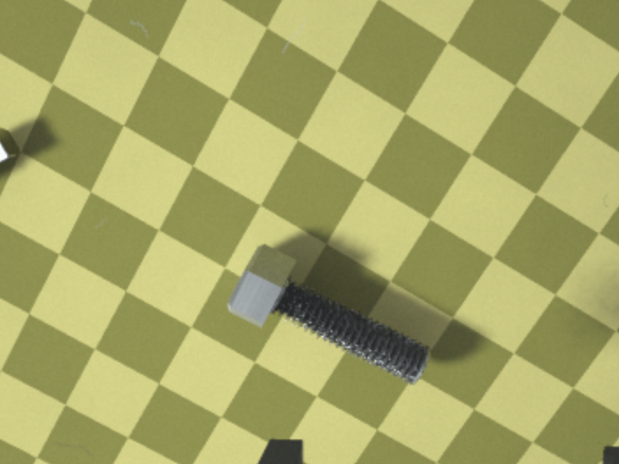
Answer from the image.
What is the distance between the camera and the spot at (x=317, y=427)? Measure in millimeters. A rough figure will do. approximately 208 mm
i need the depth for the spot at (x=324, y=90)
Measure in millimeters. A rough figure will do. approximately 185 mm
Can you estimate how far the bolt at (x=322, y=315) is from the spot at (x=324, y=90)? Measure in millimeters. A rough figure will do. approximately 59 mm
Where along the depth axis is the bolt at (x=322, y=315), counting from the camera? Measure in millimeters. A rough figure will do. approximately 186 mm
